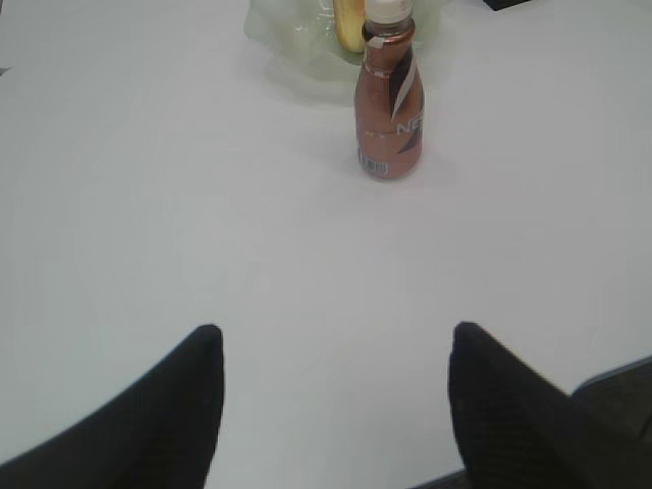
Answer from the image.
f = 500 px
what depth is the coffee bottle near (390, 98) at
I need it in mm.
Roughly 391mm
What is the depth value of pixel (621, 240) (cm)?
Roughly 40.5cm
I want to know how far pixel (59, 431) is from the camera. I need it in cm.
Roughly 35.3cm
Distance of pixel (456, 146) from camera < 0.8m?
Yes
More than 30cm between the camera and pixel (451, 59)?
Yes
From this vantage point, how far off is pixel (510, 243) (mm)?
Roughly 413mm
